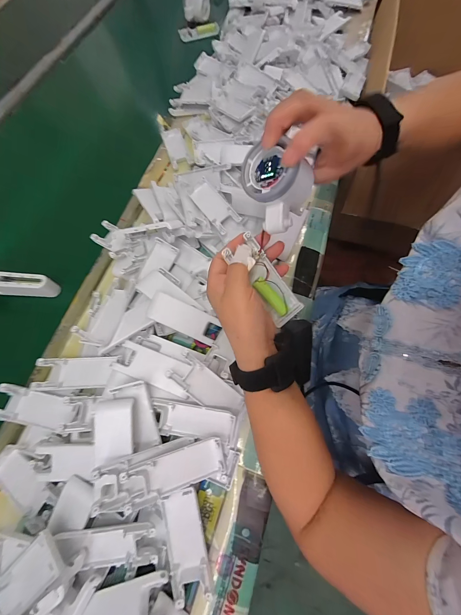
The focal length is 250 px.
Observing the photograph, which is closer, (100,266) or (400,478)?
(400,478)

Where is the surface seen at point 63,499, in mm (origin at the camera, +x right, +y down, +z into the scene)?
(-178, 203, 278)

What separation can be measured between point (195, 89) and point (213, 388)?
0.603 m

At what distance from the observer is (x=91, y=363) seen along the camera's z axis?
1.114 feet

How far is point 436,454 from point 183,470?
235mm

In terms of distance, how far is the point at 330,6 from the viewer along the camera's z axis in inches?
23.50

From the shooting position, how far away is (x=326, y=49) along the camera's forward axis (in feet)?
1.613

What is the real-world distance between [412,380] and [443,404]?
2.6cm

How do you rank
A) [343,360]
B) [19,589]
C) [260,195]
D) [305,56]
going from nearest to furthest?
[260,195] < [19,589] < [343,360] < [305,56]

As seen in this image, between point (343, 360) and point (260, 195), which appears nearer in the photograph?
point (260, 195)

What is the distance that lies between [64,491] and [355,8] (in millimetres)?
1124

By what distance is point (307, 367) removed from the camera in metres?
0.288

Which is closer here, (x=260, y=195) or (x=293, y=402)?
(x=260, y=195)

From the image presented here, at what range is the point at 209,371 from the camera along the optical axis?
320mm

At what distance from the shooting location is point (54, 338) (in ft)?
1.242

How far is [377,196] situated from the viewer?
469mm

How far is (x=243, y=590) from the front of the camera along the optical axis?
10.82 inches

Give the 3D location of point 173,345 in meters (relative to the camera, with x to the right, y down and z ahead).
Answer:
(-0.076, 0.049, 0.338)

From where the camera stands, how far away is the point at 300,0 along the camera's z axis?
594 mm

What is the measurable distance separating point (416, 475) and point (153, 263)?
14.51 inches

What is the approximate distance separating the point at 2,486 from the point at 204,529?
246 millimetres

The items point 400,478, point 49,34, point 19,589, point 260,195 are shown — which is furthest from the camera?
point 49,34

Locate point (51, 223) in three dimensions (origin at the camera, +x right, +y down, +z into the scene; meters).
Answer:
(-0.392, -0.186, 0.550)
